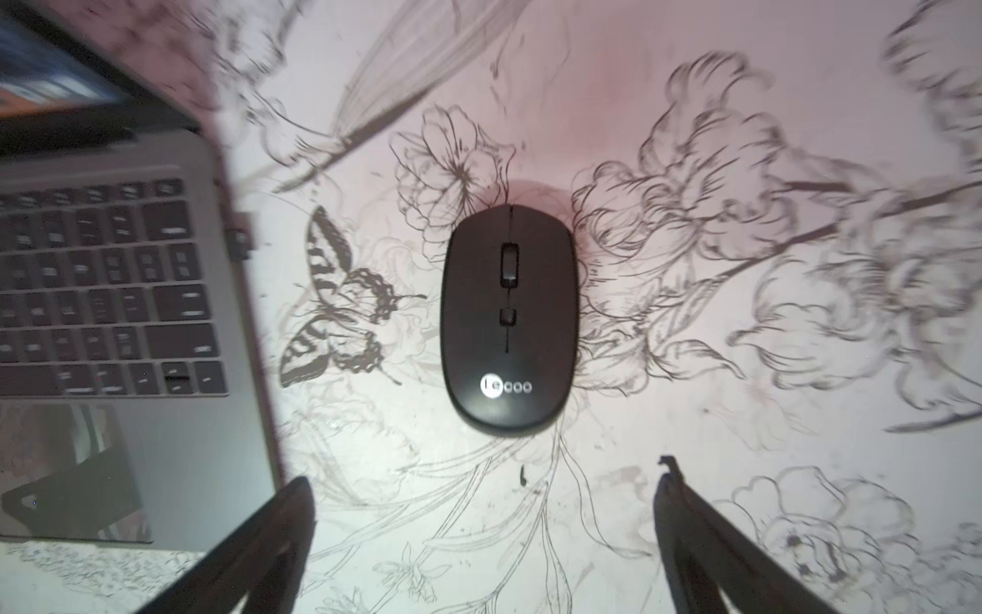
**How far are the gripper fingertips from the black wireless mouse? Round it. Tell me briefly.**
The distance from the fingertips to the black wireless mouse is 0.07m.

